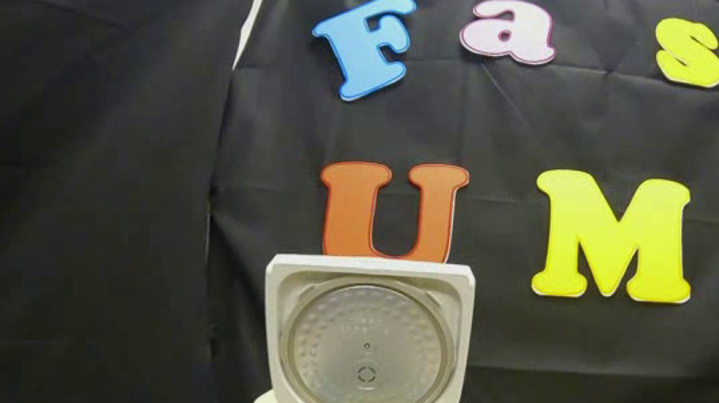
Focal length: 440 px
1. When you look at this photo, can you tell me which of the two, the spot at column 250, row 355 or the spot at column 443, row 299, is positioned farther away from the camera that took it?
spot at column 250, row 355
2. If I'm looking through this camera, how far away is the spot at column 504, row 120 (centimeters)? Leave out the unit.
92.1
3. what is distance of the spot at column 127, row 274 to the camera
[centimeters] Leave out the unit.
80.6
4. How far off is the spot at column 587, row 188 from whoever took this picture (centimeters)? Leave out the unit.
81.6
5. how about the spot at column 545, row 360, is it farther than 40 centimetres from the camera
Yes
